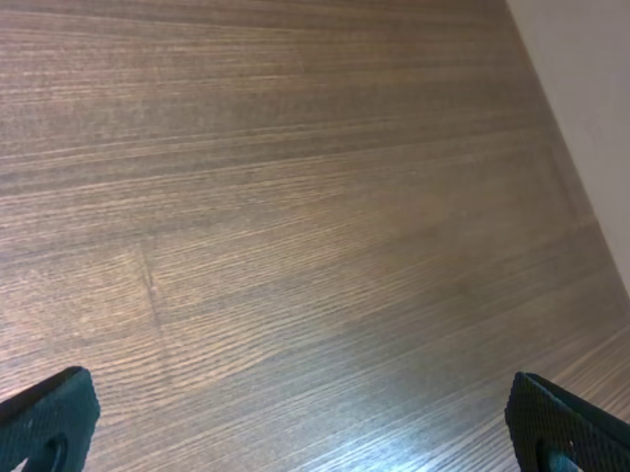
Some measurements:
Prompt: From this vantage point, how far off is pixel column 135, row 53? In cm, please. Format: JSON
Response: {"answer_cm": 30.4}

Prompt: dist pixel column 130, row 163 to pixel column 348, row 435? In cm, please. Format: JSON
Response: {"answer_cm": 24.6}

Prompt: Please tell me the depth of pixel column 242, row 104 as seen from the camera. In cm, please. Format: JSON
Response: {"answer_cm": 33.3}

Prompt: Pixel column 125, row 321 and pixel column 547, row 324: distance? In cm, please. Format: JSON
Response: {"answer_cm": 38.6}

